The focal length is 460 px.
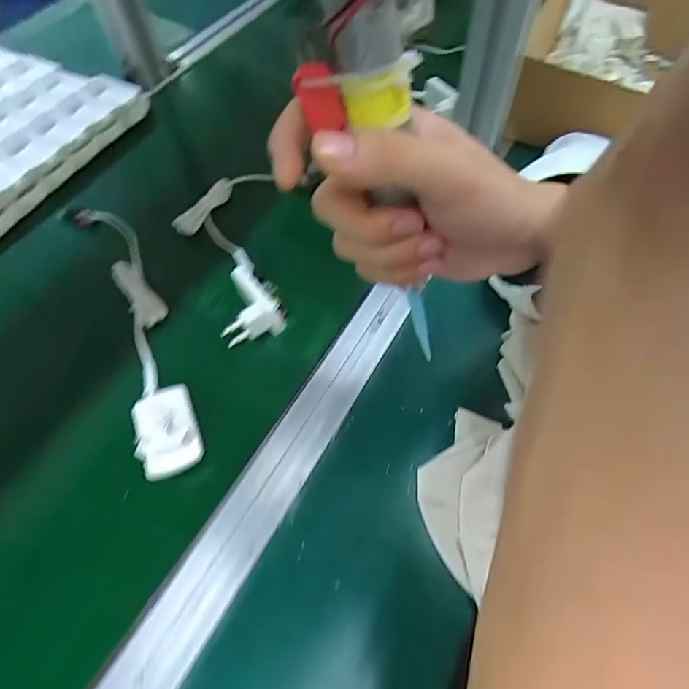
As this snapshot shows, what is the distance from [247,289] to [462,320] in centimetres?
19.2

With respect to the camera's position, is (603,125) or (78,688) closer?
(78,688)

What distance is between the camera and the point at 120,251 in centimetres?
46.3

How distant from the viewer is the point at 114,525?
469 mm

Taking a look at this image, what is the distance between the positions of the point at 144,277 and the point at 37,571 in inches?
11.41

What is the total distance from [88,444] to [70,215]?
0.794ft

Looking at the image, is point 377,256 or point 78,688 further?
point 78,688

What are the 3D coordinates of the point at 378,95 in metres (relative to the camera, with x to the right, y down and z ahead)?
(0.013, -0.094, 0.174)

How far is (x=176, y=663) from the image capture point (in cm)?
27.7

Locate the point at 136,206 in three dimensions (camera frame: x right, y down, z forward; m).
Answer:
(-0.269, -0.179, 0.601)

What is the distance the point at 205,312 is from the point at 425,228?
0.875 feet

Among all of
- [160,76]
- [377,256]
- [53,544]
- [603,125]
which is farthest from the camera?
[160,76]

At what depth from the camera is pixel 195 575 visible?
0.311 metres

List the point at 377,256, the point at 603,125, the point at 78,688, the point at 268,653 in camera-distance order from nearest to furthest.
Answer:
the point at 377,256 → the point at 268,653 → the point at 78,688 → the point at 603,125

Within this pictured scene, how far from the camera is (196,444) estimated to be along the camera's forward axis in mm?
336

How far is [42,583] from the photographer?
1.404 feet

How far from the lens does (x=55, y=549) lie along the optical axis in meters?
0.445

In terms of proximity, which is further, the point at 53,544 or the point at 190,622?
the point at 53,544

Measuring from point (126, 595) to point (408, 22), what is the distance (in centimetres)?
50.8

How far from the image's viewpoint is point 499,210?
8.01 inches

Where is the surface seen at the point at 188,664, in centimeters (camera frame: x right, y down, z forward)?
(-9.2, 18.9, 27.4)

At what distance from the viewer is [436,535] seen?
307mm

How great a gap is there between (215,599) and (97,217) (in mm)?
376
